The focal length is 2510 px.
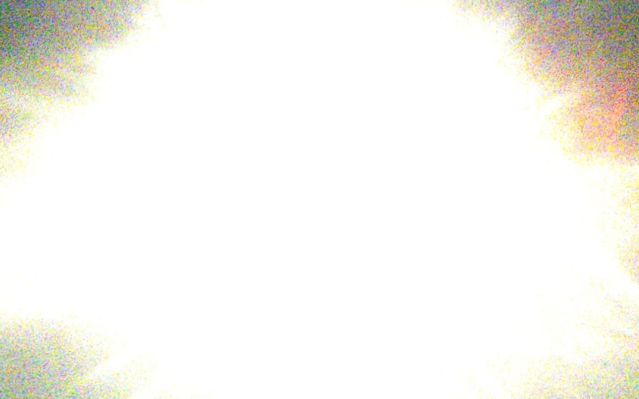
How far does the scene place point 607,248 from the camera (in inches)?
1317

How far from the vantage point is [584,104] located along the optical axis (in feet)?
110

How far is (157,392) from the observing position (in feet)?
52.4

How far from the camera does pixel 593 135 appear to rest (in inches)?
1326
